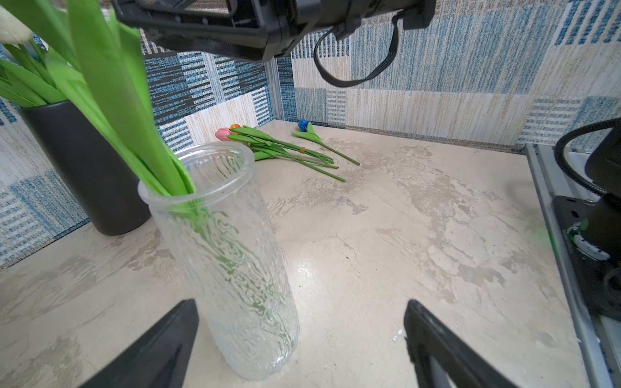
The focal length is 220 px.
Operator: How far does the arm still need to advance before the fingertips are even with the black vase near x=95, y=174?
Robot: approx. 0.26 m
Operator: Is the black vase near x=95, y=174 sitting left or right of the fingertips?
Robot: left
